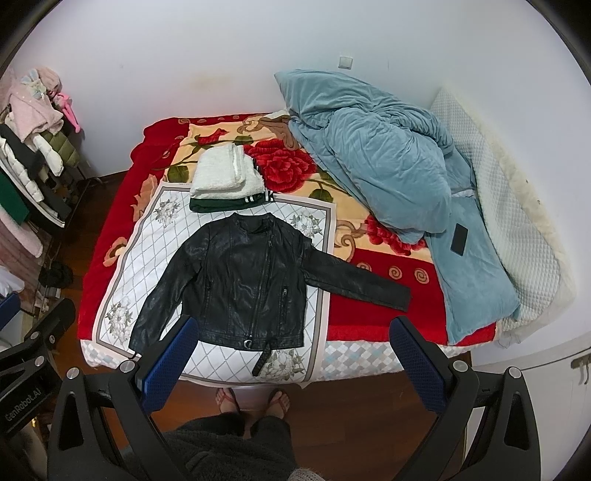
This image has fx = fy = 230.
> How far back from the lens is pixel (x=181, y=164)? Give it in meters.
Roughly 1.104 m
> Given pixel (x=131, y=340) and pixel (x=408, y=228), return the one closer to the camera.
Pixel (x=131, y=340)
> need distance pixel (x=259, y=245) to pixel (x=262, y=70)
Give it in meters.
Roughly 1.140 m
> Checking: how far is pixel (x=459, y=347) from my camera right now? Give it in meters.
Roughly 0.671 m
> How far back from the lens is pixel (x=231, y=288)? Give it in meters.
Roughly 0.768 m
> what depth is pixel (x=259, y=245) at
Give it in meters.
Roughly 0.846 m
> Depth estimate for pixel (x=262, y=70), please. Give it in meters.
Roughly 1.107 m
